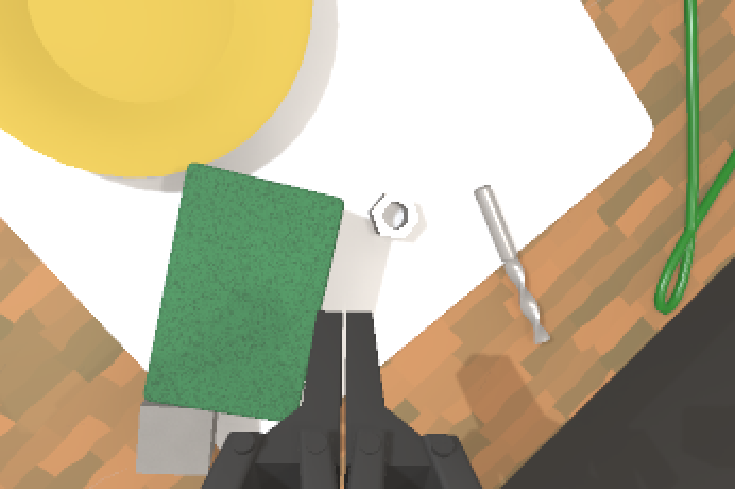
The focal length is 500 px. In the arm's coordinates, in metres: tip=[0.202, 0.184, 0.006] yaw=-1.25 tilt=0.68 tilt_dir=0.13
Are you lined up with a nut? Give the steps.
Nut: pixel (406, 209)
Where the gripper would land, going straight down: (321, 298)
Error right in the picture ≈ 0.043 m
Error up in the picture ≈ 0.036 m
Picture right, in the arm's axes = (cos(yaw), sin(yaw)) = (cos(-1.25), sin(-1.25)) = (0.315, -0.949)
Picture up, in the arm's axes = (-sin(yaw), cos(yaw)) = (0.949, 0.315)
Move = error right · picture right + error up · picture up = 0.043 · (0.315, -0.949) + 0.036 · (0.949, 0.315) = (0.048, -0.029) m
New position = tip + move = (0.202, 0.184) + (0.048, -0.029) = (0.250, 0.155) m
Distance to move = √(0.048² + (-0.029)²) = 0.056 m
Lined up (within 0.02 m)? 0.056 ≥ 0.02, so no
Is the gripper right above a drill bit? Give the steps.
Drill bit: pixel (508, 258)
Where the gripper would land, going straight down: (321, 298)
Error right in the picture ≈ 0.094 m
Error up in the picture ≈ 0.014 m
Picture right, in the arm's axes = (cos(yaw), sin(yaw)) = (cos(-1.25), sin(-1.25)) = (0.315, -0.949)
Picture up, in the arm's axes = (-sin(yaw), cos(yaw)) = (0.949, 0.315)
Move = error right · picture right + error up · picture up = 0.094 · (0.315, -0.949) + 0.014 · (0.949, 0.315) = (0.043, -0.085) m
New position = tip + move = (0.202, 0.184) + (0.043, -0.085) = (0.245, 0.099) m
Distance to move = √(0.043² + (-0.085)²) = 0.095 m
Lined up (within 0.02 m)? 0.095 ≥ 0.02, so no
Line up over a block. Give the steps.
Block: pixel (175, 439)
Where the gripper would land, going straight down: (321, 298)
Error right in the picture ≈ -0.059 m
Error up in the picture ≈ -0.060 m
Picture right, in the arm's axes = (cos(yaw), sin(yaw)) = (cos(-1.25), sin(-1.25)) = (0.315, -0.949)
Picture up, in the arm's axes = (-sin(yaw), cos(yaw)) = (0.949, 0.315)
Move = error right · picture right + error up · picture up = -0.059 · (0.315, -0.949) + (-0.060) · (0.949, 0.315) = (-0.076, 0.037) m
New position = tip + move = (0.202, 0.184) + (-0.076, 0.037) = (0.126, 0.221) m
Distance to move = √((-0.076)² + 0.037²) = 0.085 m
Lined up already (within 0.02 m)? 0.085 ≥ 0.02, so no
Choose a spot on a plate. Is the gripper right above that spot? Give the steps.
Plate: pixel (115, 11)
Where the gripper would land, going straight down: (321, 298)
Error right in the picture ≈ -0.083 m
Error up in the picture ≈ 0.115 m
Picture right, in the arm's axes = (cos(yaw), sin(yaw)) = (cos(-1.25), sin(-1.25)) = (0.315, -0.949)
Picture up, in the arm's axes = (-sin(yaw), cos(yaw)) = (0.949, 0.315)
Move = error right · picture right + error up · picture up = -0.083 · (0.315, -0.949) + 0.115 · (0.949, 0.315) = (0.083, 0.115) m
New position = tip + move = (0.202, 0.184) + (0.083, 0.115) = (0.285, 0.299) m
Distance to move = √(0.083² + 0.115²) = 0.142 m
Lined up (within 0.02 m)? 0.142 ≥ 0.02, so no
